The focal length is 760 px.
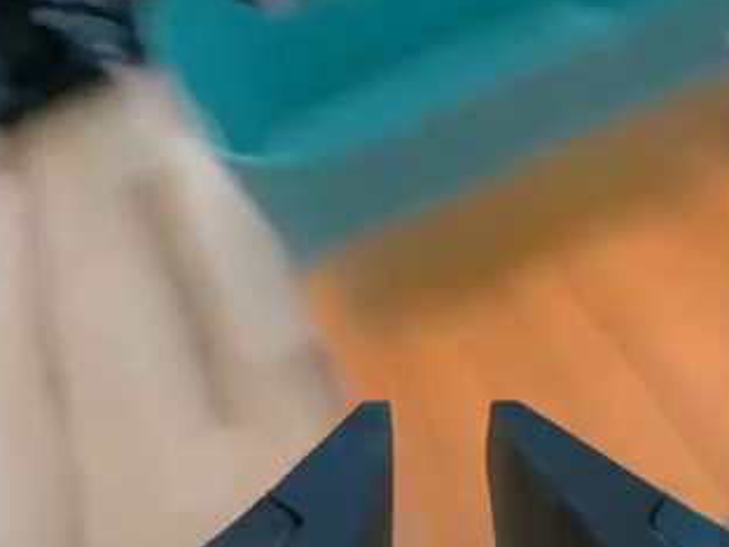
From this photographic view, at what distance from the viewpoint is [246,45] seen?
431mm

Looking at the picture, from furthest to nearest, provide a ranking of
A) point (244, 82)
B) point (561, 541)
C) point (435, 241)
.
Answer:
1. point (244, 82)
2. point (435, 241)
3. point (561, 541)

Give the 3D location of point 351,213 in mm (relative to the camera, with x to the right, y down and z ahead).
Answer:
(-5, -25, 317)

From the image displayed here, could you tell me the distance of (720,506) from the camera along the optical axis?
289mm

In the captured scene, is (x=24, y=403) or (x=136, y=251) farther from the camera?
(x=136, y=251)

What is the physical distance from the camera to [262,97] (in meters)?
0.452

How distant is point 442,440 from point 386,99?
0.764ft

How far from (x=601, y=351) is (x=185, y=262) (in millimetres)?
233

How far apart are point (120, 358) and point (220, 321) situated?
0.057 meters

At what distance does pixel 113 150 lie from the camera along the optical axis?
20.25 inches

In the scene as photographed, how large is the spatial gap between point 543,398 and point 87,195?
0.320 meters

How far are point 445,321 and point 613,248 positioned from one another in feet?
0.298

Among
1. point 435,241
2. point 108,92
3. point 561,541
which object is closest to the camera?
point 561,541

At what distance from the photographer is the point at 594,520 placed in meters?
0.069

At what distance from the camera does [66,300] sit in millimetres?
438

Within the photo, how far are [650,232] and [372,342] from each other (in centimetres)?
14.9

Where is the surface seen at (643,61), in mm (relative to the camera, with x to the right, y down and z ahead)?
(117, -88, 316)

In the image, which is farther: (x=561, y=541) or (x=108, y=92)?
(x=108, y=92)

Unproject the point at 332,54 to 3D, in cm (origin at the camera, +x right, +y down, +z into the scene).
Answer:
(-1.9, -13.0, 45.8)

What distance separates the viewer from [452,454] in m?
0.327

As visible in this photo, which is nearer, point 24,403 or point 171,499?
point 171,499

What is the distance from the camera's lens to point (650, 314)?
34.7 centimetres

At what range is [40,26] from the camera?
0.542 metres
